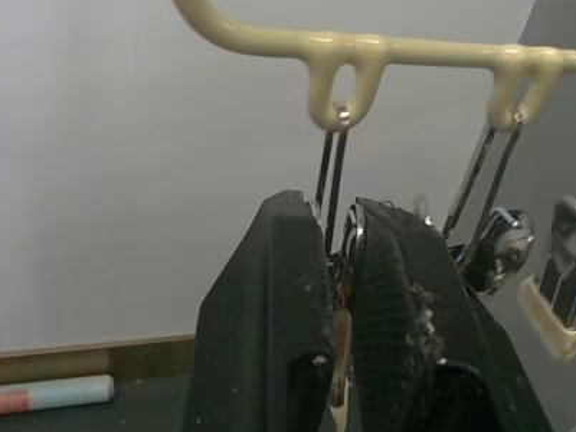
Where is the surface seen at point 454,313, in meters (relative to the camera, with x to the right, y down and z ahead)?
(0.020, 0.012, 0.070)

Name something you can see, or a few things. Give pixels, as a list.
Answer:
- outermost clip (336,311)

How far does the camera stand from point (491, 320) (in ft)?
0.24

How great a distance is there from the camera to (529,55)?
0.416 ft

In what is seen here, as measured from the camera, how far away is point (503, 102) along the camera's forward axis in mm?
141

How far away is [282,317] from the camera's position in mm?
66

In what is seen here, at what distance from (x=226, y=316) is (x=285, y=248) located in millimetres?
13

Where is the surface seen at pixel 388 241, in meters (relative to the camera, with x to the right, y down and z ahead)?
(0.014, 0.004, 0.082)

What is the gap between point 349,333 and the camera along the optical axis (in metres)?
0.09

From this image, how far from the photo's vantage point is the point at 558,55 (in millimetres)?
131

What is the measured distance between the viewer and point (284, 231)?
0.08 metres

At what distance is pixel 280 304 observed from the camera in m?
0.07
